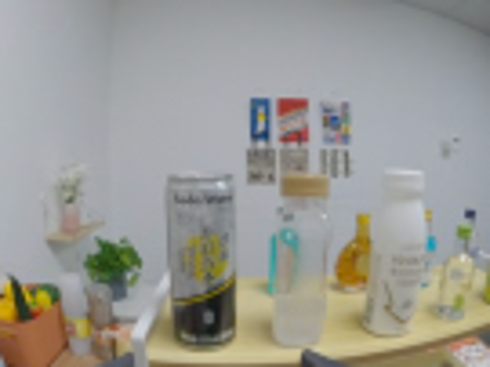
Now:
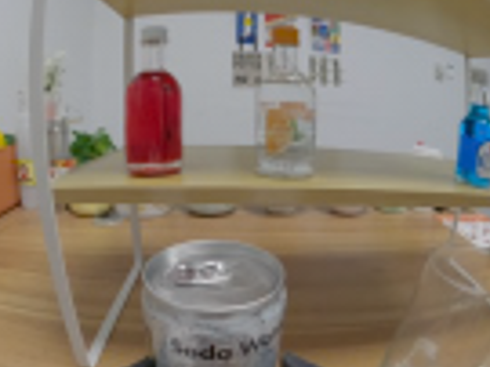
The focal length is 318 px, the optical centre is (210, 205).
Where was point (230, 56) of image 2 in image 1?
[245, 153]
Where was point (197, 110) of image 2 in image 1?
hidden
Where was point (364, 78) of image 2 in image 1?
[373, 166]
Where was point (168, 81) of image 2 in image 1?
out of view
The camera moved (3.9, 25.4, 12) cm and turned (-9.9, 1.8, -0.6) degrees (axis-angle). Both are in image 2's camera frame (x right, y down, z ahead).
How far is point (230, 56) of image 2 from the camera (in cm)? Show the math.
In image 1: (245, 153)
Lens distortion: too large to triangulate
Depth by eye ≈ 182.4 cm
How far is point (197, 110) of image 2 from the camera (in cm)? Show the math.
In image 1: hidden, so can't triangulate
Depth by eye ≈ 193.7 cm
